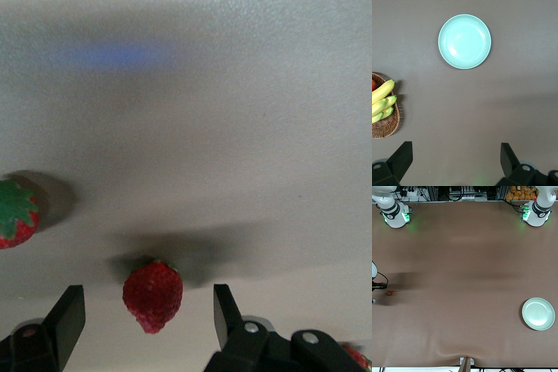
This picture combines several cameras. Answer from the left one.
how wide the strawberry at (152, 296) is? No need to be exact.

0.03 meters

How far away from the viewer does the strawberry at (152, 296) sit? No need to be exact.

0.15 meters

